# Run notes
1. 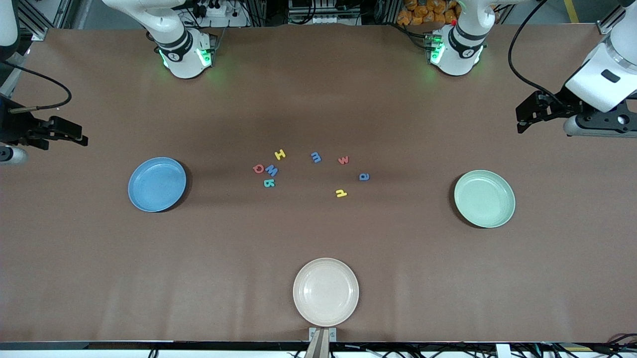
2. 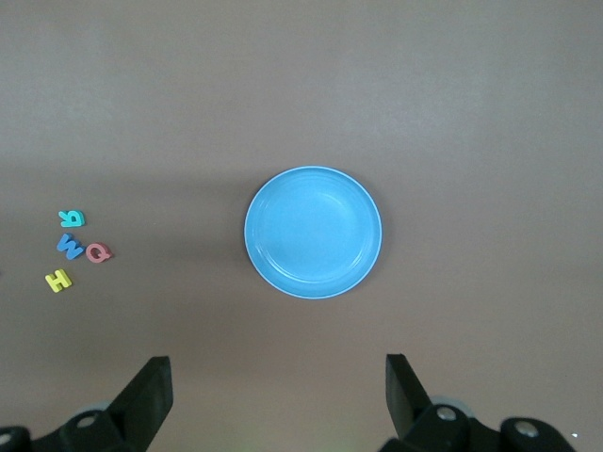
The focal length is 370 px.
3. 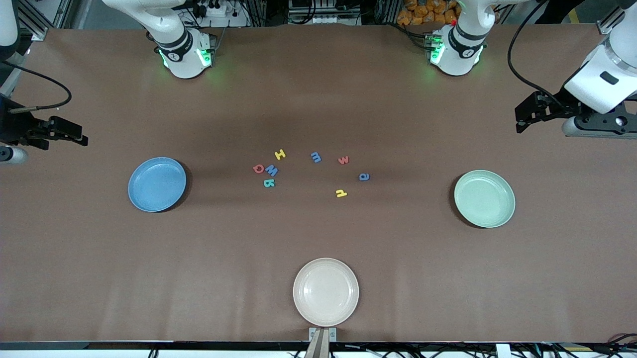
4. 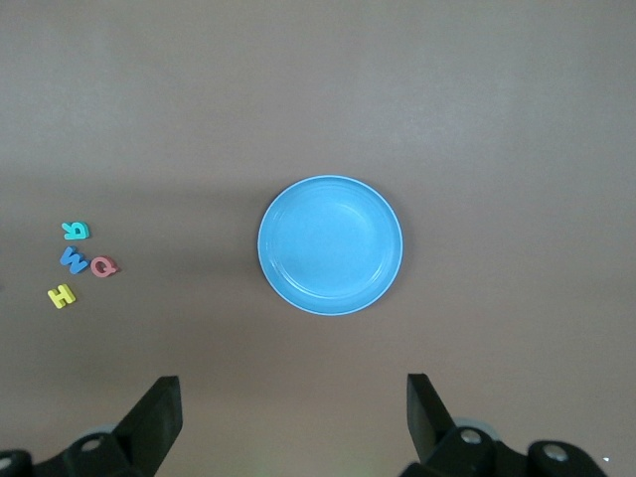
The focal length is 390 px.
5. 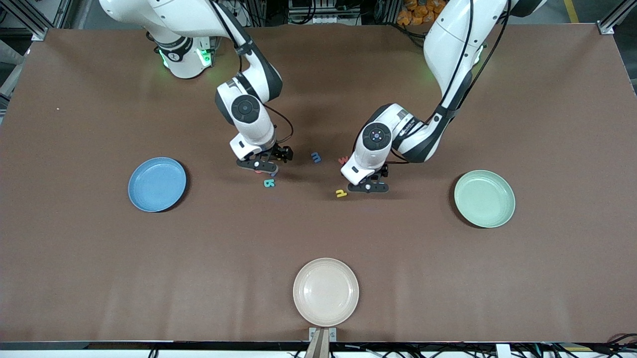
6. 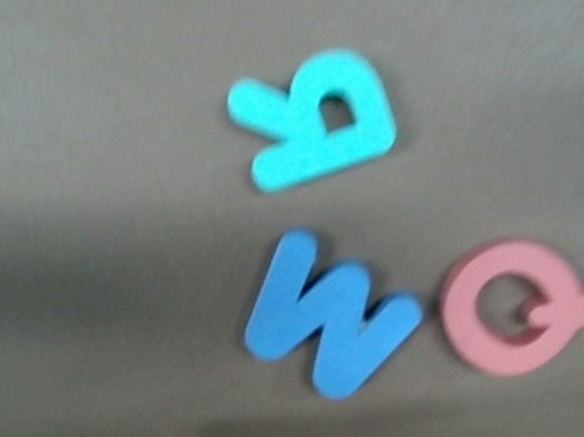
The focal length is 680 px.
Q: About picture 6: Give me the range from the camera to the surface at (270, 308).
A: By my estimate, the surface at (270, 308) is 0.161 m from the camera.
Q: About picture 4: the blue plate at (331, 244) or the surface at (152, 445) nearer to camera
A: Of the surface at (152, 445) and the blue plate at (331, 244), the one nearer the lens is the surface at (152, 445).
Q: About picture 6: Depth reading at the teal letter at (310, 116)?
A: Looking through the camera, the teal letter at (310, 116) is about 0.154 m away.
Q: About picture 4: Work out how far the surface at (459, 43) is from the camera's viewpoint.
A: From the lens, the surface at (459, 43) is about 0.480 m away.
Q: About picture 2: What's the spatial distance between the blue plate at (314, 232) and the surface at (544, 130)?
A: Between the blue plate at (314, 232) and the surface at (544, 130), the distance is 0.347 m.
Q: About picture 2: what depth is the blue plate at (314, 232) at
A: The camera sees the blue plate at (314, 232) at a depth of 0.544 m.
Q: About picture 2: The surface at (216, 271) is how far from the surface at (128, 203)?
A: The surface at (216, 271) lies at a distance from the surface at (128, 203) of about 0.170 m.
